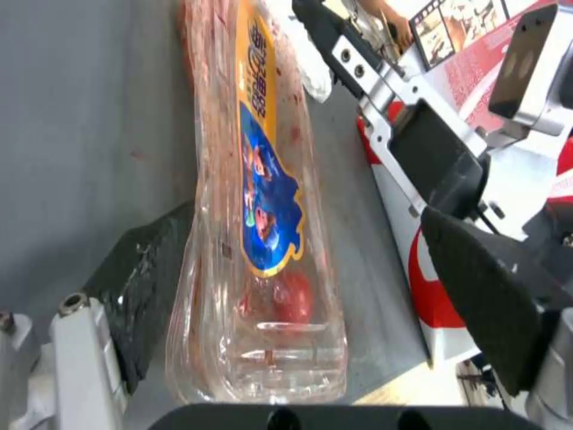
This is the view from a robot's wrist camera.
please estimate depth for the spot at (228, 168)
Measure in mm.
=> 125 mm from the camera.
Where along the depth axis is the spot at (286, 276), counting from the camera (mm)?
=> Somewhere near 142 mm.
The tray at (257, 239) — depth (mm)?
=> About 131 mm from the camera.
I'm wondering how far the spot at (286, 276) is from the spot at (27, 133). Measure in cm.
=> Just about 10.9 cm.
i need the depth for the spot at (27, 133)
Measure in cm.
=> Around 10.2 cm.
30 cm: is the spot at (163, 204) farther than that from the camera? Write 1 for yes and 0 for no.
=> 0
